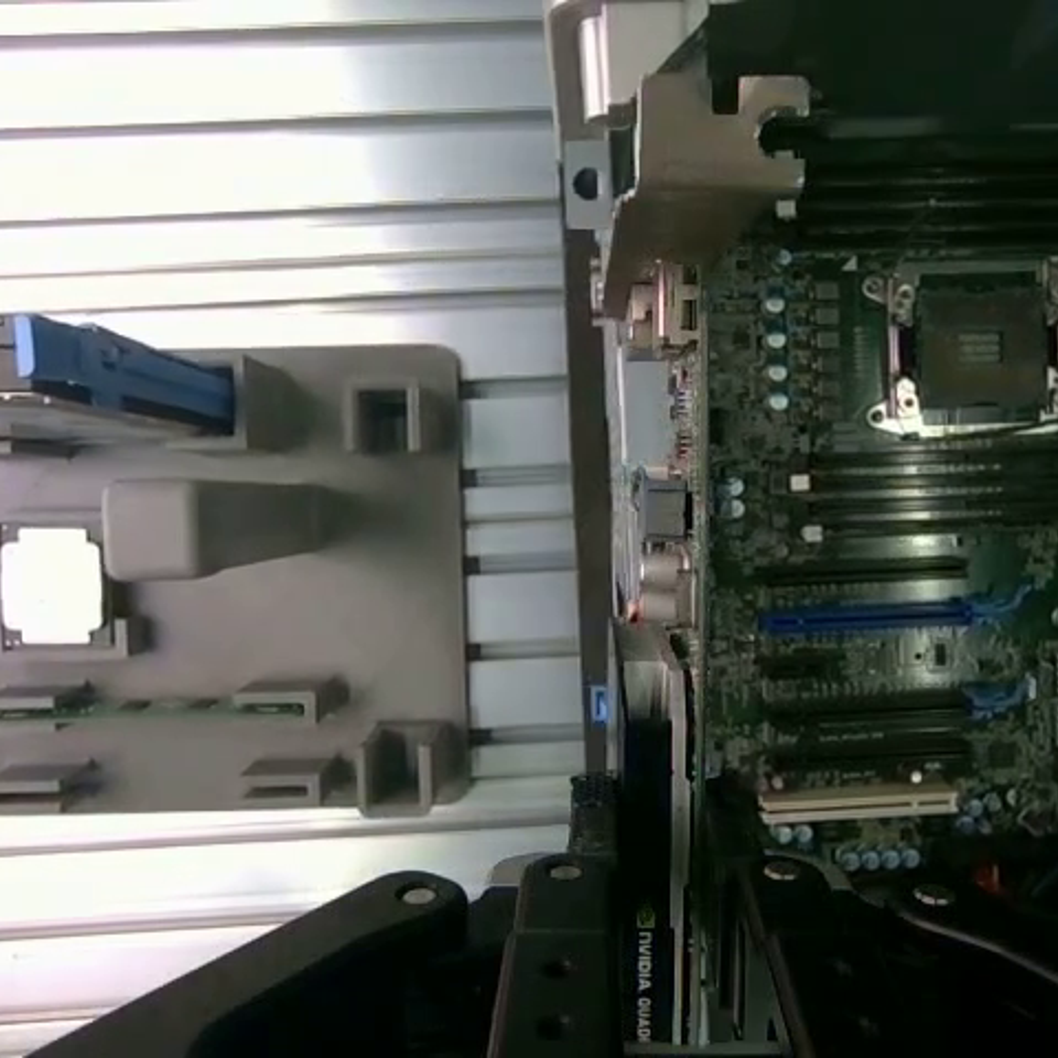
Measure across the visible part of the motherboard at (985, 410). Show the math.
Physical span ≈ 30.0 cm
Opposite edges: (981, 833), (988, 148)
Span in the image = √((988 − 981)² + (833 − 148)²) = 685 px
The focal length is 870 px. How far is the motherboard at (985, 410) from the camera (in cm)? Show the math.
Distance = focal length × physical span ÷ span in the image = 870 × 30.0 ÷ 685 = 38.1 cm
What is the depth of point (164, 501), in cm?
24.8
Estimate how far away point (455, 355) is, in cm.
38.9
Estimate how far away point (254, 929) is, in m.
0.403
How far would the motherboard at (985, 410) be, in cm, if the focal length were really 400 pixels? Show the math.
Distance = focal length × physical span ÷ span in the image = 400 × 30.0 ÷ 685 = 17.5 cm
